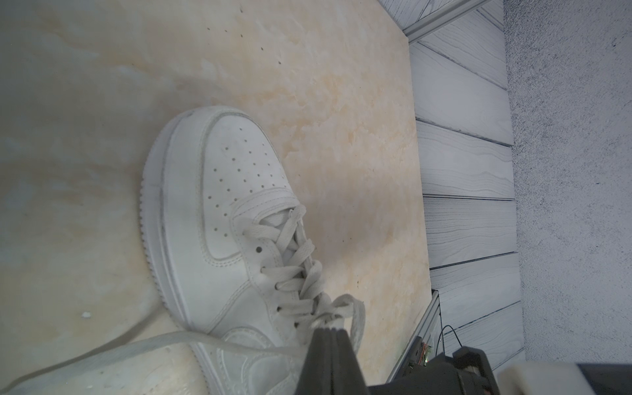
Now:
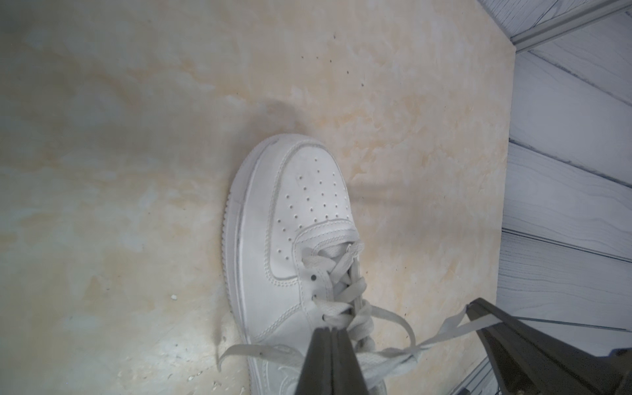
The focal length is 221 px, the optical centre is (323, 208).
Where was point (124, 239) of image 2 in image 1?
out of view
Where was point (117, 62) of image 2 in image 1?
out of view
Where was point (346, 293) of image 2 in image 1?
[295, 258]
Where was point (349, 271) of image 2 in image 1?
[294, 236]
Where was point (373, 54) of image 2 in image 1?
[286, 33]
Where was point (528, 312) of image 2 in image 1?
[452, 259]
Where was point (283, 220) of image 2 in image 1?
[214, 195]
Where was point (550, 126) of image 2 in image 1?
[443, 103]
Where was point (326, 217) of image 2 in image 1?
[262, 187]
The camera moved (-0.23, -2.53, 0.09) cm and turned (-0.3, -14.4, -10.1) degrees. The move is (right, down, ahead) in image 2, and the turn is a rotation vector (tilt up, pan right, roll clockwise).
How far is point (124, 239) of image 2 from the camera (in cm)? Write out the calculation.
Same point in image 1: out of view, so can't triangulate
Estimated depth ≈ 14.2 cm
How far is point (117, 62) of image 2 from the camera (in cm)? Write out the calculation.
Same point in image 1: out of view, so can't triangulate
Estimated depth ≈ 13.5 cm
